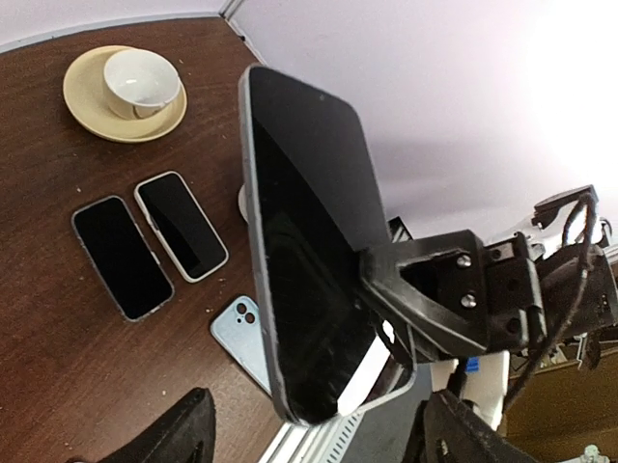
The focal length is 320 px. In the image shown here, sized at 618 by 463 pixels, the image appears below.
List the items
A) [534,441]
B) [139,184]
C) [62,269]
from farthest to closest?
[534,441] → [139,184] → [62,269]

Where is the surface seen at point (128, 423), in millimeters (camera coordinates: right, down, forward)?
(-207, 200, 277)

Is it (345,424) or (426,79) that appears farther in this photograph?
(426,79)

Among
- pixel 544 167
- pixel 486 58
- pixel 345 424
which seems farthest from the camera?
pixel 544 167

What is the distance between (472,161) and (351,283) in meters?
0.644

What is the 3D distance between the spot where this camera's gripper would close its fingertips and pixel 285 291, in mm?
40

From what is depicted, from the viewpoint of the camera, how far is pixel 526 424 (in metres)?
2.114

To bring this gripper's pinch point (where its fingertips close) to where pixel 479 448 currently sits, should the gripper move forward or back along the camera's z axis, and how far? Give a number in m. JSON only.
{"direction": "back", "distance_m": 0.035}

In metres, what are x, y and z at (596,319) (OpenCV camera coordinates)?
(0.188, 0.053, 0.160)

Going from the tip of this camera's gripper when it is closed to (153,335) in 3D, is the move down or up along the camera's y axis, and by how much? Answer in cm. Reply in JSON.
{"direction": "down", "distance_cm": 5.7}

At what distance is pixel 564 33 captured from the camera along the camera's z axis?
40.7cm

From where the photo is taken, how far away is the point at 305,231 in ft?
0.383

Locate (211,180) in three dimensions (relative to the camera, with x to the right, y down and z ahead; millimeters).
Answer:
(-162, -93, 477)

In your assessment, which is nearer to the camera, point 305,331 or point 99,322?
point 305,331

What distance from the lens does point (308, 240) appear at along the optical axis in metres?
0.117

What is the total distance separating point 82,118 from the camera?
0.335m

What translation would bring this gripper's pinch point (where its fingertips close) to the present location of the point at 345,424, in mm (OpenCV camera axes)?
(44, 245, 377)

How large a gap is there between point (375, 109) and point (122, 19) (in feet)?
1.899

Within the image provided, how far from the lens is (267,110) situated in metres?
0.122

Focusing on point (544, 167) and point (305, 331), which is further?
point (544, 167)

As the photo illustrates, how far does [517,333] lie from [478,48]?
24.22 inches

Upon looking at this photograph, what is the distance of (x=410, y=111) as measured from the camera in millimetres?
654

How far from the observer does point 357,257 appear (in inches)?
5.26

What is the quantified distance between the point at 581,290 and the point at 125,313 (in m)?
0.422

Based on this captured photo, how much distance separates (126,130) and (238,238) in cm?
23.2

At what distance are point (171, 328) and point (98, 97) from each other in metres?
0.343

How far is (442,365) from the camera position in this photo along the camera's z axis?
178 millimetres
